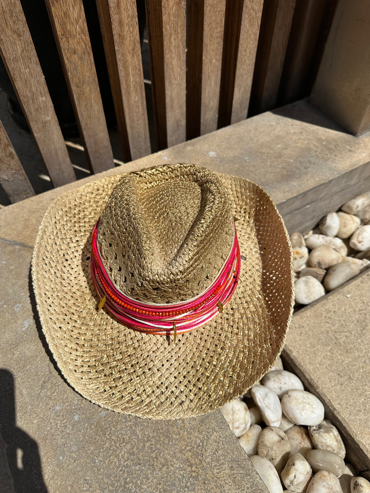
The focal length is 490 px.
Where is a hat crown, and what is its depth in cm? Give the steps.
Position in the image: (166, 233)
Edges: (129, 295), (203, 169)
Size in pixels = √((203 - 129)² + (295 - 169)²) = 146 px
Physical size ≈ 17.4 cm
Distance from the camera = focal length × physical size / size in pixels = 490 × 17.4 / 146 = 58.4 cm
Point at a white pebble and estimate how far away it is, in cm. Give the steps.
Position in the image: (274, 447)
Edges: (267, 426), (281, 470)
Size in pixels = √((281 - 267)² + (470 - 426)²) = 46 px
Physical size ≈ 6.8 cm
Distance from the camera = focal length × physical size / size in pixels = 490 × 6.8 / 46 = 72.4 cm
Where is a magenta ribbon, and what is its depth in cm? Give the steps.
Position in the image: (166, 311)
Edges: (100, 298), (231, 296)
Size in pixels = √((231 - 100)² + (298 - 296)²) = 131 px
Physical size ≈ 15.9 cm
Distance from the camera = focal length × physical size / size in pixels = 490 × 15.9 / 131 = 59.5 cm
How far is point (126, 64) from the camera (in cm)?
83.8
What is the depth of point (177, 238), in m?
0.570
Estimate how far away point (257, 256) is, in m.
0.698
